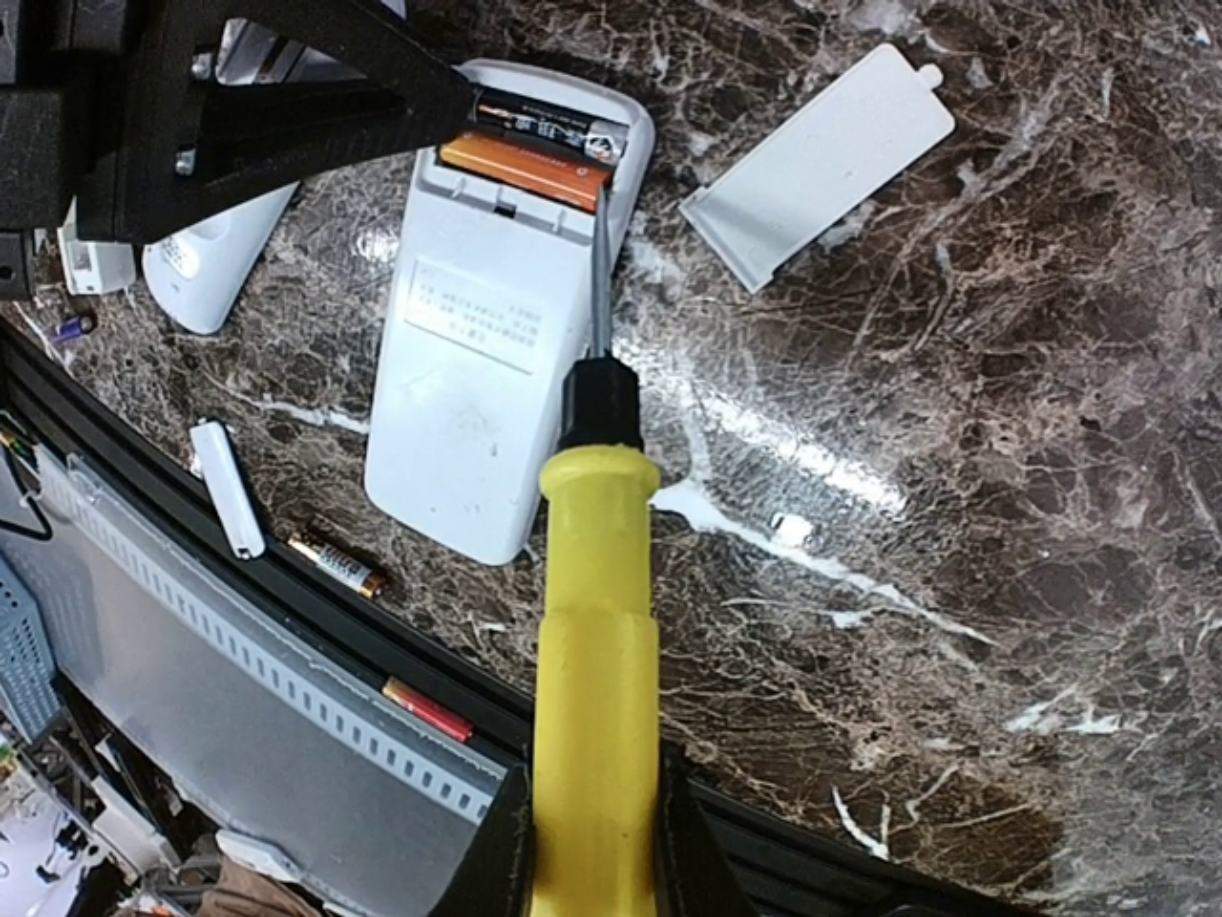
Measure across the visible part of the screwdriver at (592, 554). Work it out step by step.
Physical size ≈ 1.4 cm
Edges: (549, 554), (648, 556)
Apparent size = √((648 − 549)² + (556 − 554)²) = 99 px
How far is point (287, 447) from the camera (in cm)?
22.8
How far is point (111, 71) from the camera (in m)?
0.077
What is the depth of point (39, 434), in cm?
32.7
